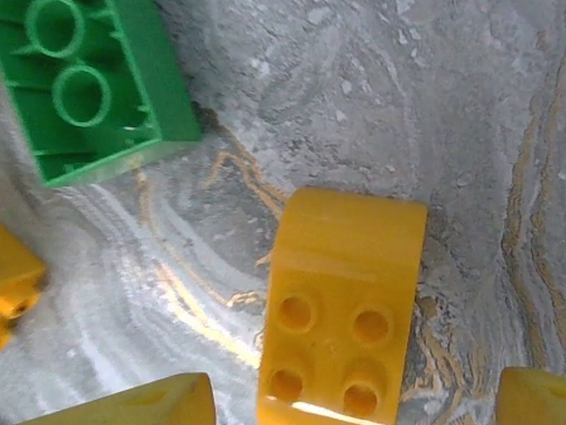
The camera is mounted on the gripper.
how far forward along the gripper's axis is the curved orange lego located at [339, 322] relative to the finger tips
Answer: 0.6 inches.
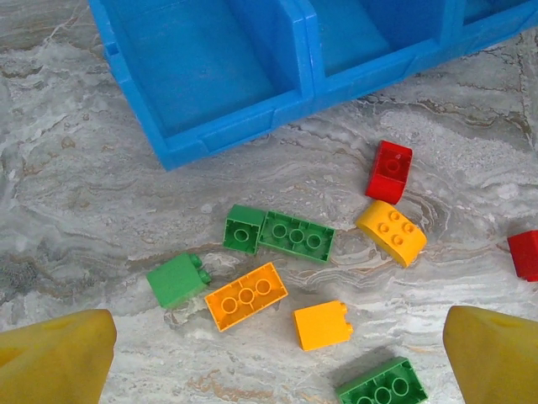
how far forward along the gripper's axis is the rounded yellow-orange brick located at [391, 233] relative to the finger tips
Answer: 7.5 inches.
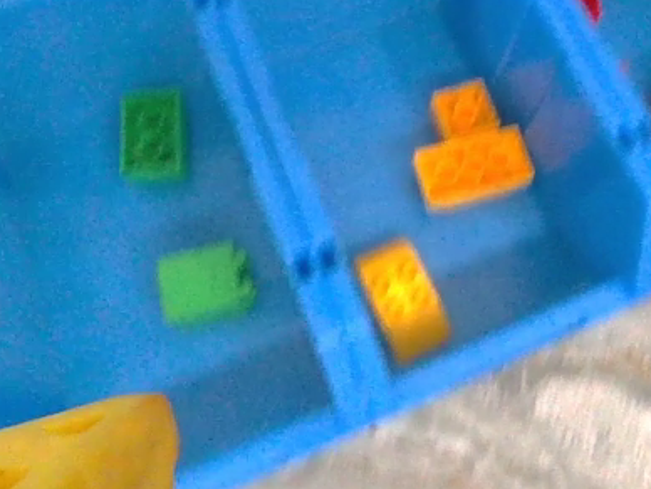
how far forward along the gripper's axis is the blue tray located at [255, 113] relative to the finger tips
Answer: 7.8 inches.
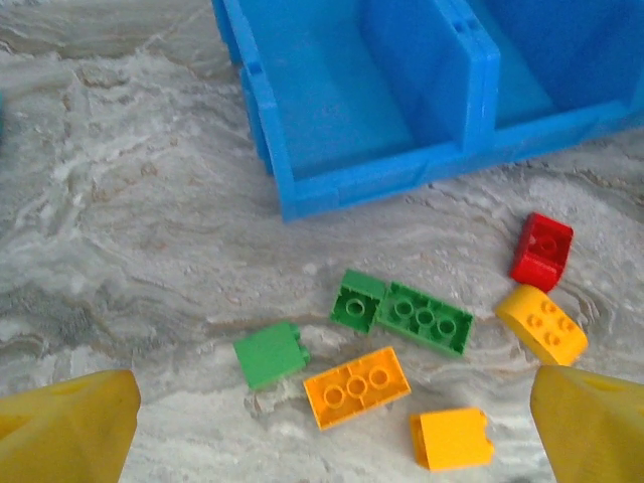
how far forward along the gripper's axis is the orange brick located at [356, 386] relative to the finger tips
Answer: 4.9 inches.
